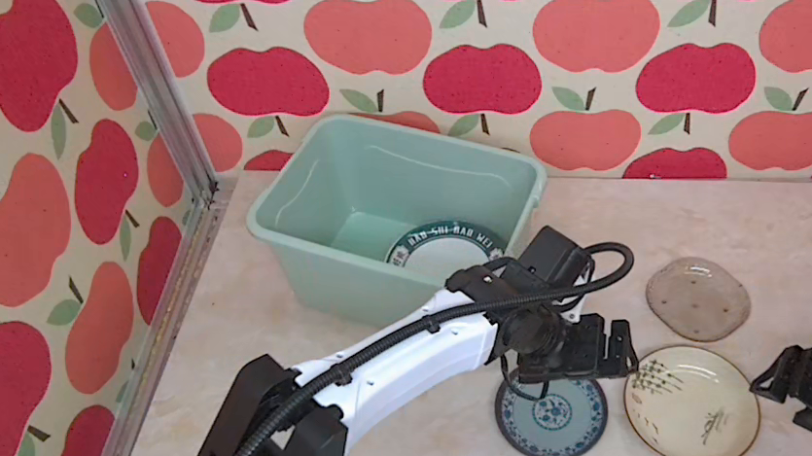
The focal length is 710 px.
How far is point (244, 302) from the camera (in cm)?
107.4
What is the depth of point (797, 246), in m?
1.153
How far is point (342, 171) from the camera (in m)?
1.079
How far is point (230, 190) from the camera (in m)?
1.235
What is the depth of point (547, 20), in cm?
104.9
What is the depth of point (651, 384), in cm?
98.2
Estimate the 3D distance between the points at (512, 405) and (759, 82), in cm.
64.2
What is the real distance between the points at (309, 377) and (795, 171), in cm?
102.1
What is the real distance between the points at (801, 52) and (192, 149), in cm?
99.1
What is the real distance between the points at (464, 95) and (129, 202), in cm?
52.6
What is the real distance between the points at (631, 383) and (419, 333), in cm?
46.5
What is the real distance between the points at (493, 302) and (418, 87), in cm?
60.2
